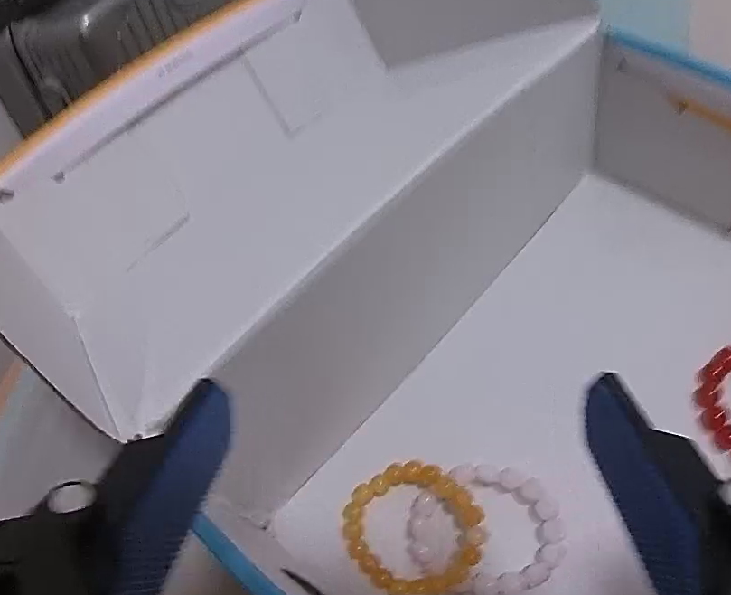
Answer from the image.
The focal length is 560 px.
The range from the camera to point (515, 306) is 0.320 meters.
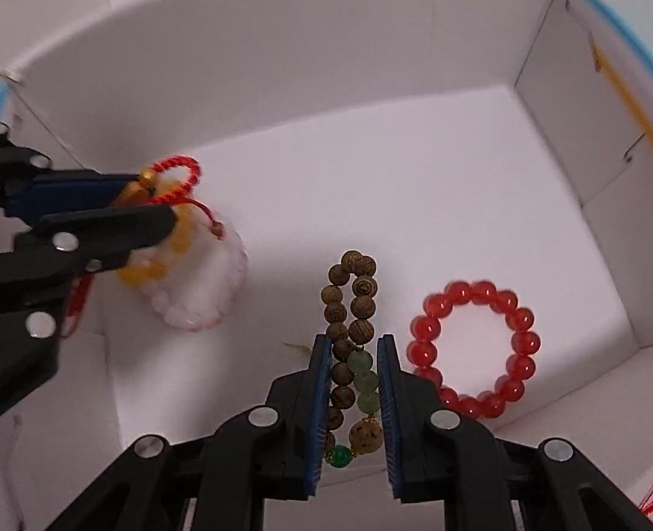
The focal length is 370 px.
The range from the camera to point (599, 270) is 0.192 meters.
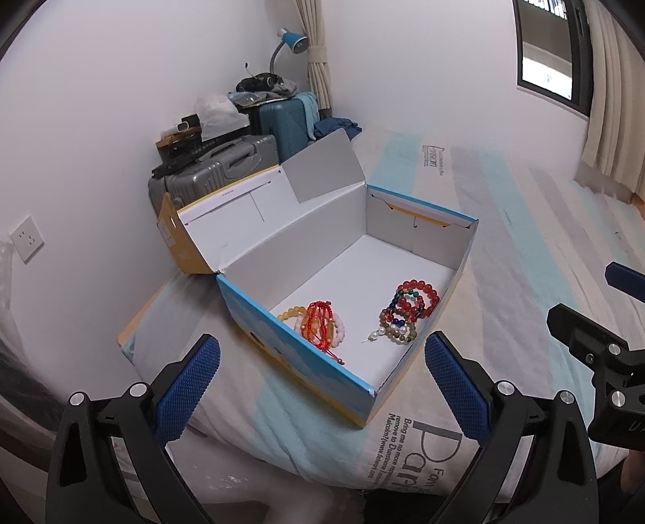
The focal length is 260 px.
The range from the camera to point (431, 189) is 0.750 meters.
